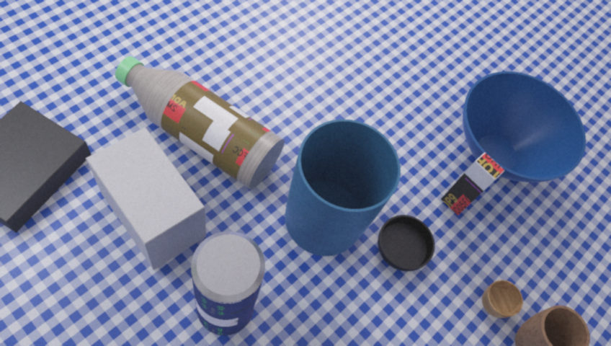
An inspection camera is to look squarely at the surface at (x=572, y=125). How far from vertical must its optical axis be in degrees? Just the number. 71
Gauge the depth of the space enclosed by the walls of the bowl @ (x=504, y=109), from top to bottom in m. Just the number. 0.066
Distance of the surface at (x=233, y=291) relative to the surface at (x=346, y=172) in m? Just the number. 0.209
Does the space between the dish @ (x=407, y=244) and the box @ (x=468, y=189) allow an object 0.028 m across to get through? Yep
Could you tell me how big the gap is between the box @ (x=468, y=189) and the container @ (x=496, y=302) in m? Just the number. 0.080
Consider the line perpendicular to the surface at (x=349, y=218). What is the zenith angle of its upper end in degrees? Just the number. 90
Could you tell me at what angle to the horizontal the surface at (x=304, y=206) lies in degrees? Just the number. 89
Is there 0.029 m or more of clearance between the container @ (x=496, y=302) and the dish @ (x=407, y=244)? Yep
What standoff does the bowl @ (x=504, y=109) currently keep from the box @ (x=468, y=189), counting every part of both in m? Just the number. 0.015
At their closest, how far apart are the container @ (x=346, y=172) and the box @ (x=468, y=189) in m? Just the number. 0.091
